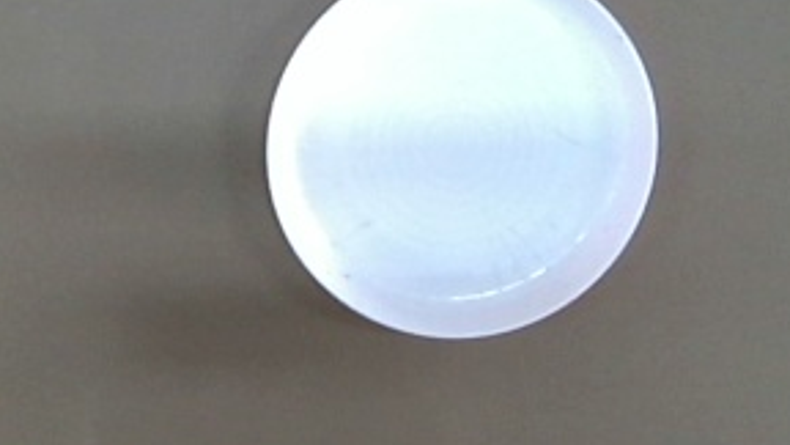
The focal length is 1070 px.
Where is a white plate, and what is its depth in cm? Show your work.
Location: (464, 111)
Edges: (267, 145), (654, 145)
Size in the image = 654 - 267 = 387 px
Physical size ≈ 18.4 cm
Depth = focal length * physical size / size in the image = 1070 * 18.4 / 387 = 50.9 cm
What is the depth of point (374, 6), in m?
0.501
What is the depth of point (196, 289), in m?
0.534
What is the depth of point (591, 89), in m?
0.510
